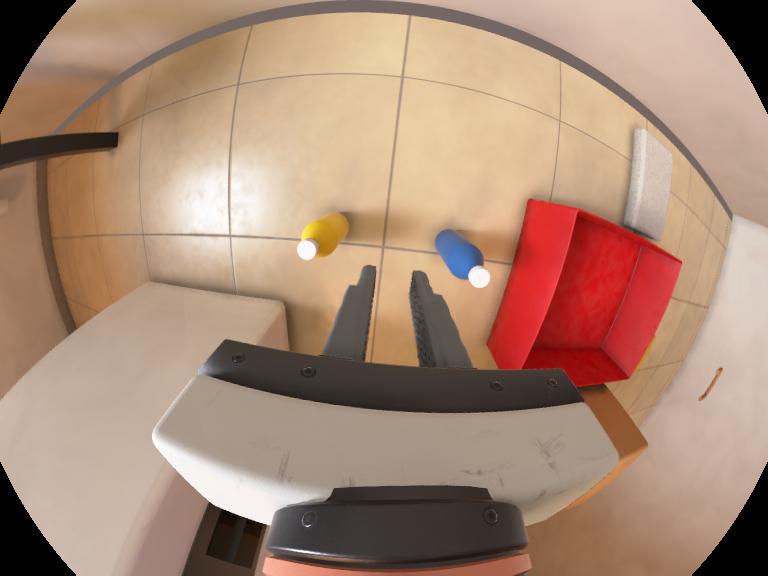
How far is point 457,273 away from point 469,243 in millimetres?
62

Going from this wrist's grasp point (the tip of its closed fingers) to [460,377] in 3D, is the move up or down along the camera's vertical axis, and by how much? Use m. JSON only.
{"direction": "down", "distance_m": 0.034}

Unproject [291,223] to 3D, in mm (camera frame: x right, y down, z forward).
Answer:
(-227, -158, 582)

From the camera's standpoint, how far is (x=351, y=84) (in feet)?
1.464

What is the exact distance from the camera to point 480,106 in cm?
45.7

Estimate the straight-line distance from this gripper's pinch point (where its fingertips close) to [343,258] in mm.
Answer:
428

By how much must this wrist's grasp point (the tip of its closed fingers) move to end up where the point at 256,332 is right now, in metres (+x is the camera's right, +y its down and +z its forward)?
(-0.291, 0.104, 0.303)

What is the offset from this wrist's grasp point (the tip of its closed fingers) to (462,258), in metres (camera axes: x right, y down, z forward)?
(0.127, -0.045, 0.212)

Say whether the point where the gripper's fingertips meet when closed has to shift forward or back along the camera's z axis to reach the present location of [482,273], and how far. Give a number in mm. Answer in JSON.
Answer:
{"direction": "forward", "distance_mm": 163}

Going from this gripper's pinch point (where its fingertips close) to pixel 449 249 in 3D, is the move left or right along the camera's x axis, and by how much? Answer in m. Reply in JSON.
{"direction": "right", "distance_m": 0.116}

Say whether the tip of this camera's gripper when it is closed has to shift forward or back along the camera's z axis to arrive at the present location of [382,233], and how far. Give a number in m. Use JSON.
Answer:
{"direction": "forward", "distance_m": 0.382}

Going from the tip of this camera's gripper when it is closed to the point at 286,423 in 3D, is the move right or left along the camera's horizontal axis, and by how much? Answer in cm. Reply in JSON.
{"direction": "left", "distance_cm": 3.1}

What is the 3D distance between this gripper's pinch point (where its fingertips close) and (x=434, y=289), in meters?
0.454

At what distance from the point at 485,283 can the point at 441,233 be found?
223mm

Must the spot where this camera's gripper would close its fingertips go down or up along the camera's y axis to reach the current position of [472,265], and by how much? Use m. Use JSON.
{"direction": "up", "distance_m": 0.032}

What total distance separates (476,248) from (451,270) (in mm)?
61

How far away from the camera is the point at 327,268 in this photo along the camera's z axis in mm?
628

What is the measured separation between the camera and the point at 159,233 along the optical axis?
23.03 inches

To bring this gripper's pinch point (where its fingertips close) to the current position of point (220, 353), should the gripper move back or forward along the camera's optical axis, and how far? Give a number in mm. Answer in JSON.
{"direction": "back", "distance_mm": 139}

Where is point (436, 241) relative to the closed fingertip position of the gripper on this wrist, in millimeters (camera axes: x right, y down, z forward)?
(114, -102, 362)
